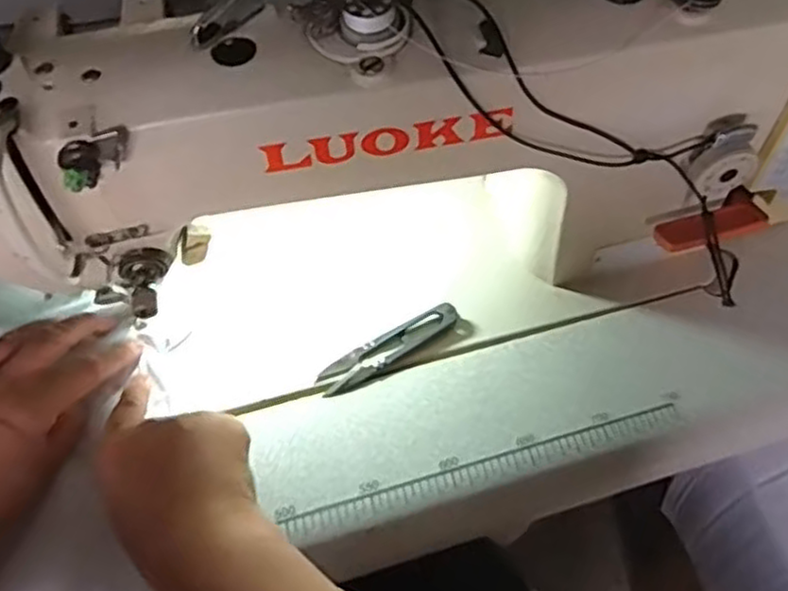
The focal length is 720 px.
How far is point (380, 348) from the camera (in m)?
0.482
